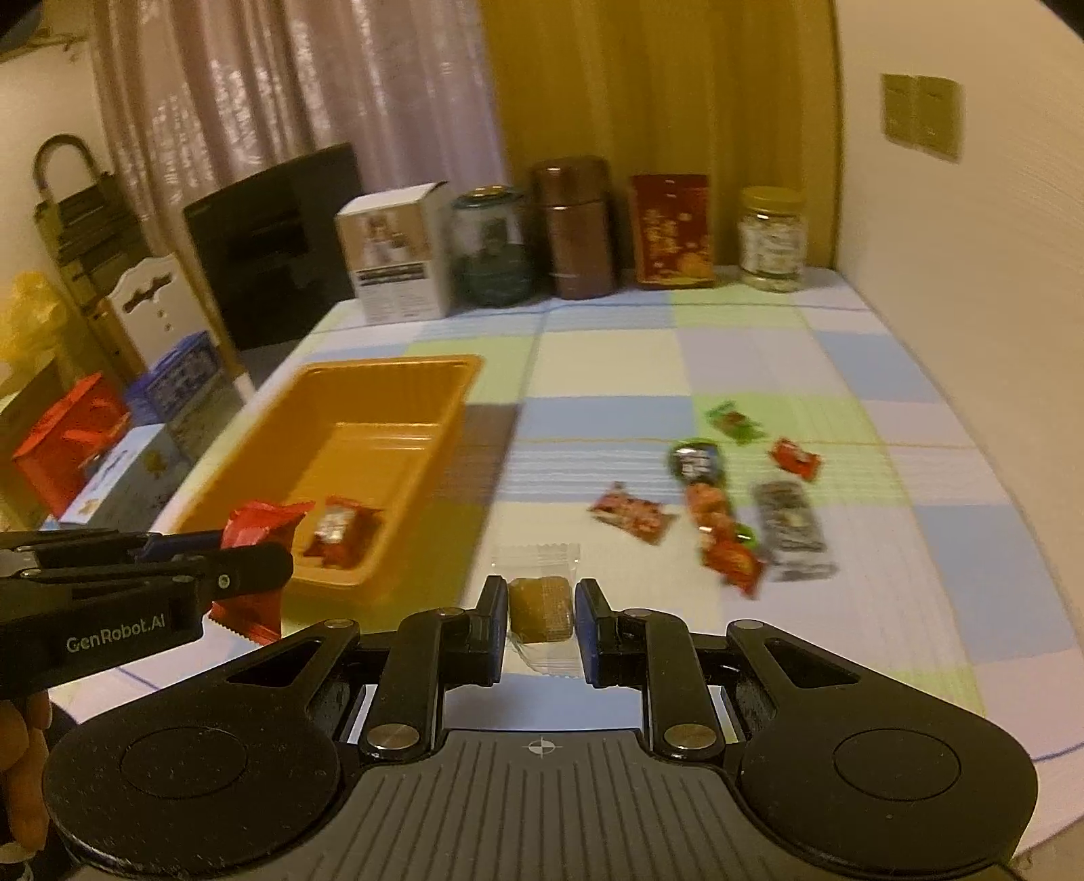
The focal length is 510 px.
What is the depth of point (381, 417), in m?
0.512
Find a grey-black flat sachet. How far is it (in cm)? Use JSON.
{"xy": [790, 518], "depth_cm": 31.7}
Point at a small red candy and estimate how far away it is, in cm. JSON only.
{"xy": [797, 457], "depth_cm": 36.9}
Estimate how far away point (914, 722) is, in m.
0.049
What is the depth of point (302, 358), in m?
0.682
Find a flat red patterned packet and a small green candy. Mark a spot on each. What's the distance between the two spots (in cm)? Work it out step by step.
Flat red patterned packet: pixel (631, 511), depth ≈ 36.3 cm
Small green candy: pixel (732, 420), depth ≈ 42.0 cm
Difference across the image ≈ 12.6 cm
Depth difference = 42.0 - 36.3 = 5.7 cm
Straight-line distance = √(difference across the image² + depth difference²) = √(12.6² + 5.7²) = 13.8 cm
